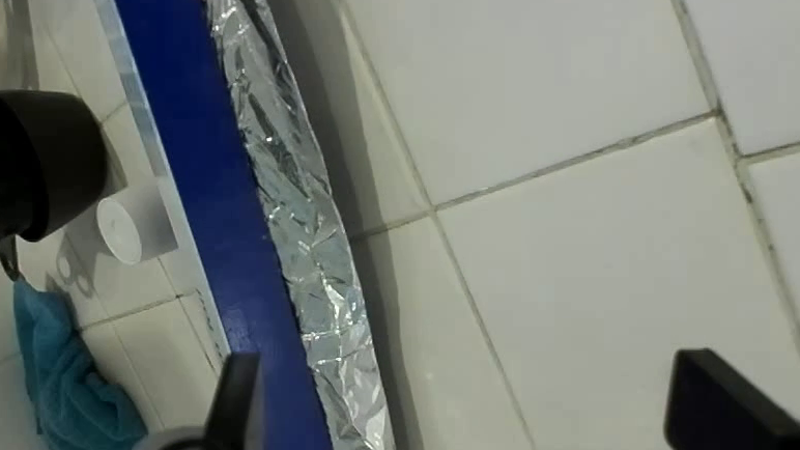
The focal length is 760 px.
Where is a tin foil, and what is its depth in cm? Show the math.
Position in the image: (302, 213)
Opposite edges: (270, 229), (336, 209)
Size in pixels = √((336 - 270)² + (229 - 209)²) = 69 px
Actual size ≈ 2.9 cm
Depth = focal length · actual size / size in pixels = 760 · 2.9 / 69 = 31.9 cm
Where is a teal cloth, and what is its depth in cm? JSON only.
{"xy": [89, 423], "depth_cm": 60.1}
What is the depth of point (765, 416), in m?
0.127
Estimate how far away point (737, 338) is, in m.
0.238
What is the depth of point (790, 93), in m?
0.201
